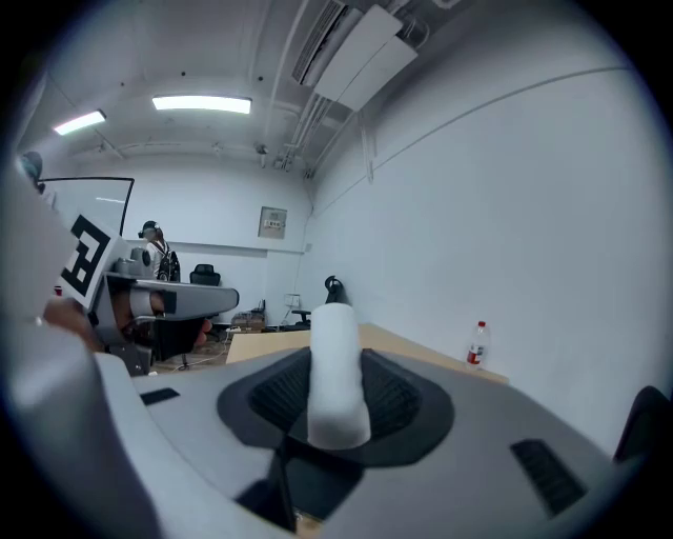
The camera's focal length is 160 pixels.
how far is it the spot at (413, 342) to the spot at (324, 266)
(in meters) Answer: 1.6
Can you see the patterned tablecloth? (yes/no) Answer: no
Give the pixel coordinates of the red cap. Don't guess: give "absent" if it isn't shown. Answer: (482, 324)
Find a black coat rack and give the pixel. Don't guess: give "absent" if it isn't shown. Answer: absent
